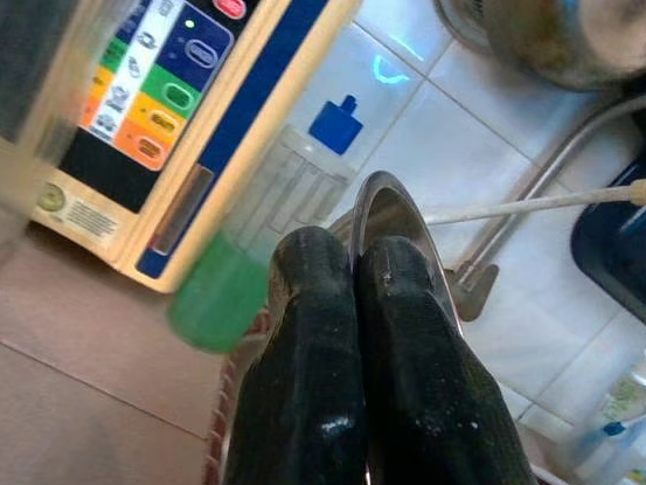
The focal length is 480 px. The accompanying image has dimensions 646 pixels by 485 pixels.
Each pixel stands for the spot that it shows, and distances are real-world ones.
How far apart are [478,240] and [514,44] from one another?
0.220m

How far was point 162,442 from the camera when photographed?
259mm

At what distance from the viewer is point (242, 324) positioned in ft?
1.161

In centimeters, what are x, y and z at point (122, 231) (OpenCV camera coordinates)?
(-13.6, -0.7, 31.4)

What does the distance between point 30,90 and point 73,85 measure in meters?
0.024

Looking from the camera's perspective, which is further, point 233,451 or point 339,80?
point 339,80

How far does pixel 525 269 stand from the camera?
0.570 metres

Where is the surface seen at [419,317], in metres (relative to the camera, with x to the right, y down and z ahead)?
(0.015, 0.011, 0.071)

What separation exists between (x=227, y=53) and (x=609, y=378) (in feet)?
2.136

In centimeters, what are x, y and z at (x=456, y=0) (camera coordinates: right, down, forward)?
(12.4, -22.6, 43.7)

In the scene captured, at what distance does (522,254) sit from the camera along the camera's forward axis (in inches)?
22.17

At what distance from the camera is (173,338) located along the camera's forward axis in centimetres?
33.7

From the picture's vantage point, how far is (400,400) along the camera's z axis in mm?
61

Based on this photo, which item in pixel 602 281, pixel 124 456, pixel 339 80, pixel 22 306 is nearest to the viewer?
pixel 124 456

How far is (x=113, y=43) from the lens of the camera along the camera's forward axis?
0.899 feet

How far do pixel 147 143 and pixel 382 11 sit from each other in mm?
285

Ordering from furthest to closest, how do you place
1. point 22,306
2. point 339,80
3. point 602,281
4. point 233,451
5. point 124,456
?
1. point 602,281
2. point 339,80
3. point 22,306
4. point 124,456
5. point 233,451

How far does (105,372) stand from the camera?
10.71 inches

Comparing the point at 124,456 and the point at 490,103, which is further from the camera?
the point at 490,103

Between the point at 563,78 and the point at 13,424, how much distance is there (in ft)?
1.447

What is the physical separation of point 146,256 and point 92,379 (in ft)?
0.297

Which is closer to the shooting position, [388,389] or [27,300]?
[388,389]

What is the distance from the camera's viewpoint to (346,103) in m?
0.322
